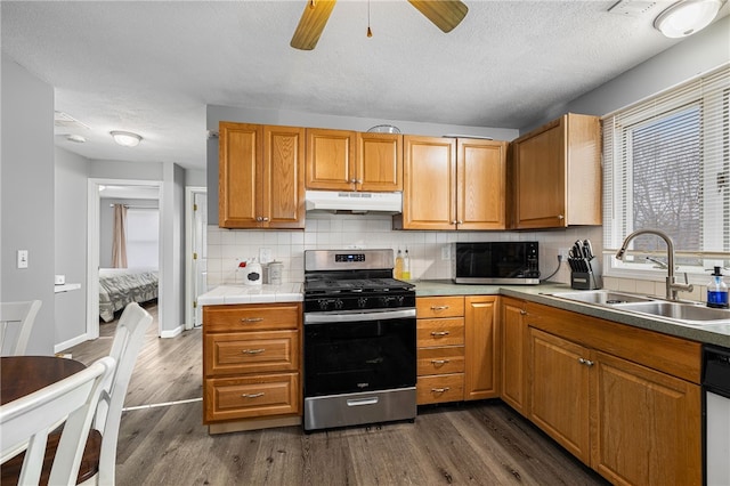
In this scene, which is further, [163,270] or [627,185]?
[163,270]

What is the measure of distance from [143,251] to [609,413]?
8.91 metres

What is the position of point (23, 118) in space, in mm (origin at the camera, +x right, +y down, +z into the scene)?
(-2221, -812, 2271)

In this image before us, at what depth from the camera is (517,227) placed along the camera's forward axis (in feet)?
9.37

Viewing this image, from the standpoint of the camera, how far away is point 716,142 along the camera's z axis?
5.95 feet

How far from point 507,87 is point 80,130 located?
3879 mm

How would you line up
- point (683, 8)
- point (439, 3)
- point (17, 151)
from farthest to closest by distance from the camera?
point (17, 151)
point (683, 8)
point (439, 3)

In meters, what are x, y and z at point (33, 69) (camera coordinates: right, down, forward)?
(-2.14, -1.12, 2.26)

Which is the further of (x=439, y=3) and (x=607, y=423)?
(x=607, y=423)

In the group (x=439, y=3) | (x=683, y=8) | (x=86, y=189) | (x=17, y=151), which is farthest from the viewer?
(x=86, y=189)

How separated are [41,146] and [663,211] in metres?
4.07

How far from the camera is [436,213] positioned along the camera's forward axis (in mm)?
2818

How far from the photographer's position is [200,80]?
2.39 m

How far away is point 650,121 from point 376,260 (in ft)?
6.81

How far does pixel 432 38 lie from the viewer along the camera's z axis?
1.92m

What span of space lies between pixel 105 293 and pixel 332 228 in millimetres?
4456

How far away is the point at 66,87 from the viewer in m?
2.52

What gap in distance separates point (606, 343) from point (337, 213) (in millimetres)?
2002

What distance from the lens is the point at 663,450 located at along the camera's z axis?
1379 mm

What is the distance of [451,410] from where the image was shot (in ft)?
8.36

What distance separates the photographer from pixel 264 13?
5.63 ft

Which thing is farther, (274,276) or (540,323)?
(274,276)

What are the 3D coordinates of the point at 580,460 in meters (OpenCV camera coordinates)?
(1.11, 1.13, 1.81)
